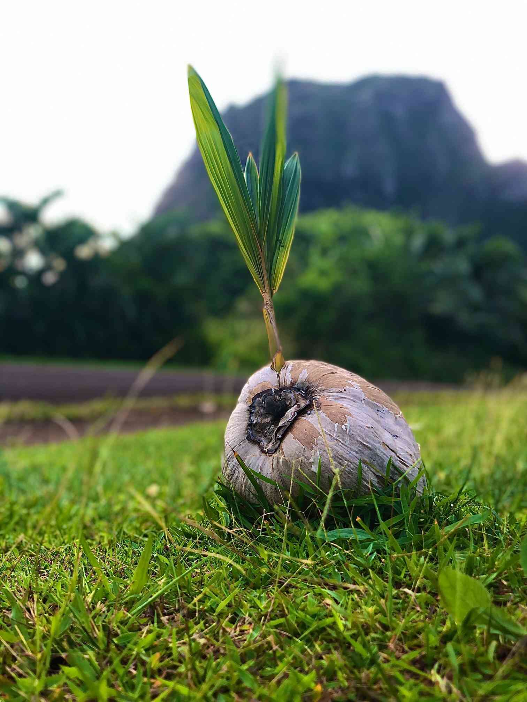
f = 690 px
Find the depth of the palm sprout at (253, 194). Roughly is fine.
About 0.80 m.
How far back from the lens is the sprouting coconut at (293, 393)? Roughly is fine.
About 0.83 m.
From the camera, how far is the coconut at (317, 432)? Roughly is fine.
About 0.78 m.
